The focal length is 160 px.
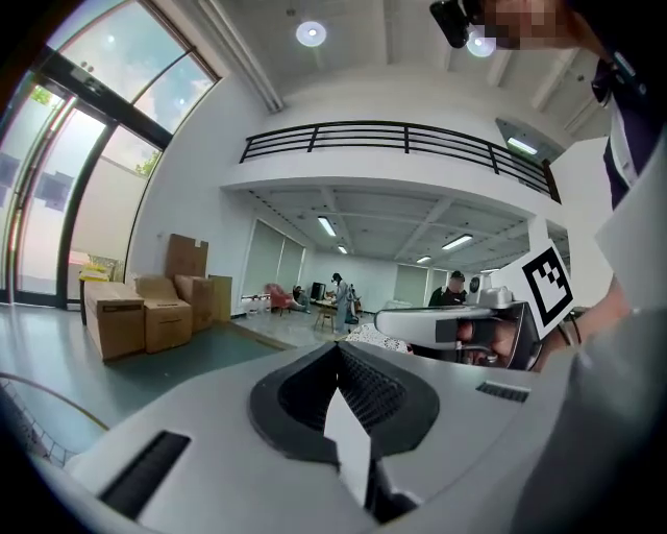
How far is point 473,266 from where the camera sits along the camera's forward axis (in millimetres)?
4651

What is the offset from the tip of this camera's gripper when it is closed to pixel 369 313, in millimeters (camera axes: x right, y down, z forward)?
(1206, 1620, 5210)

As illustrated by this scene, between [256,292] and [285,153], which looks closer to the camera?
[285,153]

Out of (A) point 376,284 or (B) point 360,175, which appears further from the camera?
(A) point 376,284

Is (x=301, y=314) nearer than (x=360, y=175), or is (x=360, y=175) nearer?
(x=360, y=175)

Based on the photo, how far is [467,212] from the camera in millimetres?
2265

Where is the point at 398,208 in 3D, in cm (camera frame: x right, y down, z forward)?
(120.5, -108.9, 276.0)

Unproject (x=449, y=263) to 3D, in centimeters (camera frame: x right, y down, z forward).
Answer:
(402.5, -8.2, 481.5)

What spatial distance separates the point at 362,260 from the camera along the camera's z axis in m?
5.567

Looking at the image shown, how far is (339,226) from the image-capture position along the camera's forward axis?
413.0cm

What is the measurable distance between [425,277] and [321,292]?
145.71 inches

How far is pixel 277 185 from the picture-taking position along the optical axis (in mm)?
2202

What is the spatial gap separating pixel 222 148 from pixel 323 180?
2.119 m

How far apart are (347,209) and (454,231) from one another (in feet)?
8.043

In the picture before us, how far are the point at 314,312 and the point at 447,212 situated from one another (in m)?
4.678

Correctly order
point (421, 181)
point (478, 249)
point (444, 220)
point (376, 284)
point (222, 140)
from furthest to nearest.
point (376, 284) > point (478, 249) > point (444, 220) > point (222, 140) > point (421, 181)

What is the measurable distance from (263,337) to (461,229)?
168.57 inches

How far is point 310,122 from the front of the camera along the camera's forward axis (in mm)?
2330

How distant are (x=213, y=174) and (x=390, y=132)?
299.3cm

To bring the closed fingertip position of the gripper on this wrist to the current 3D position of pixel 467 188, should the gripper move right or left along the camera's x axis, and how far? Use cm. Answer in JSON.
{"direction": "right", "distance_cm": 157.3}

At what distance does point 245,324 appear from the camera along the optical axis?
2.790 meters

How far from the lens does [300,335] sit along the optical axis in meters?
2.988

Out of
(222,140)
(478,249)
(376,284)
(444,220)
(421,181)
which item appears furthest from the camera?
(376,284)

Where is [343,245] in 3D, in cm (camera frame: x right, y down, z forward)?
(31.0, -72.0, 559.4)

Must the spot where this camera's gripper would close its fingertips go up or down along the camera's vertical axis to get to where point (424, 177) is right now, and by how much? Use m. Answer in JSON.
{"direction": "up", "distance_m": 1.091}

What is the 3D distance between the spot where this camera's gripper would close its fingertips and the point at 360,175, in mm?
2027

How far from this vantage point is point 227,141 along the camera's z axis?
2.131m
